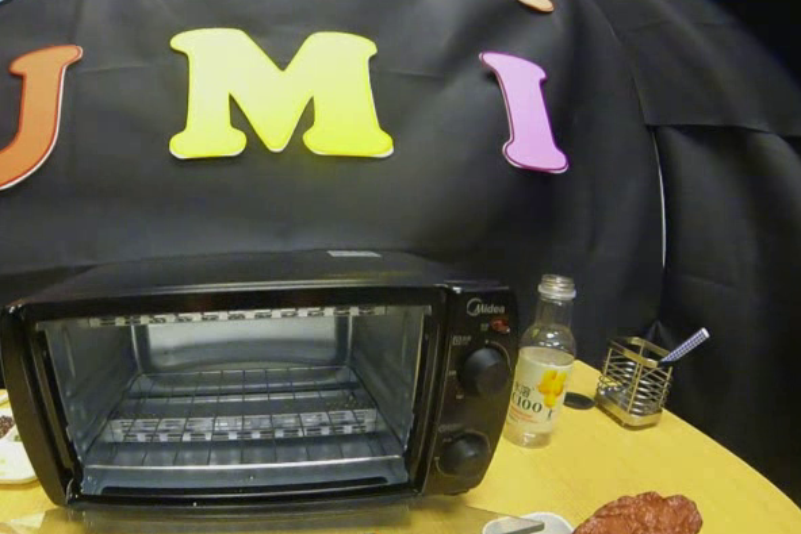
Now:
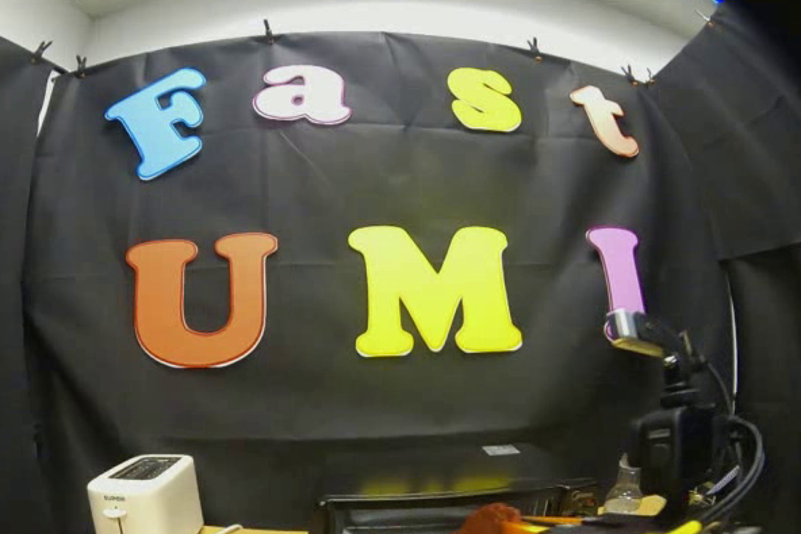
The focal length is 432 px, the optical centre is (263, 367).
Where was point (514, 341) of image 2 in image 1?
[383, 147]
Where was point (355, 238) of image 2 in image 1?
[179, 40]
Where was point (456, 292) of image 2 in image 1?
[306, 90]
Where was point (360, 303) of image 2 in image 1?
[178, 101]
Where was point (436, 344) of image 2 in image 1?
[277, 143]
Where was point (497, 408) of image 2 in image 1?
[361, 223]
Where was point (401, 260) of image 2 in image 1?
[235, 57]
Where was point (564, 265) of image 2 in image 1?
[451, 80]
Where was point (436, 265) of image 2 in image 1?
[281, 63]
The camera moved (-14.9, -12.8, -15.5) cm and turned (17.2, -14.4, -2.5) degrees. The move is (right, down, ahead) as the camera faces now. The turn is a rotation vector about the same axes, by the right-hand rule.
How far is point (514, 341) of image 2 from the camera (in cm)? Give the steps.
Same point in image 1: (383, 147)
Lens distortion: too large to triangulate
Estimated depth ≈ 74.1 cm
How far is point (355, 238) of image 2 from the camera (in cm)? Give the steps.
Same point in image 1: (179, 40)
Lens distortion: too large to triangulate
Estimated depth ≈ 78.7 cm
